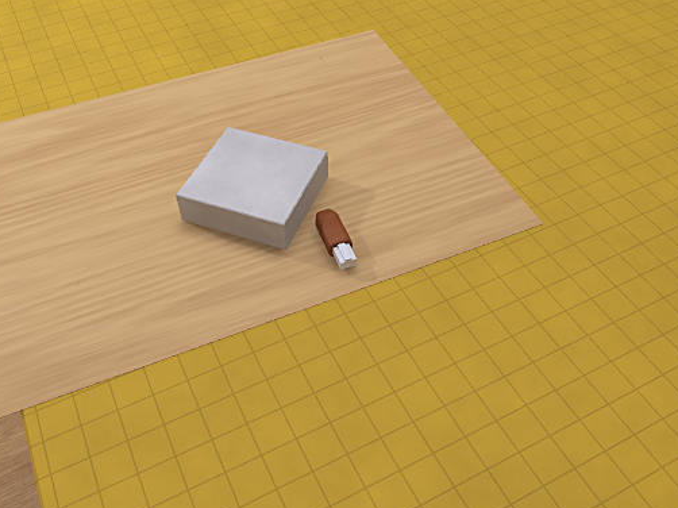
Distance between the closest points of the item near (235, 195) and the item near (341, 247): 0.010 m
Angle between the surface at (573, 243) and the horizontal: 0°
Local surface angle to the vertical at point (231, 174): 90°
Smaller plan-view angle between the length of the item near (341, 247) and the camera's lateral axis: 70°
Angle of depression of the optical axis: 50°
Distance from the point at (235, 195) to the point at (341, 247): 0.084 m
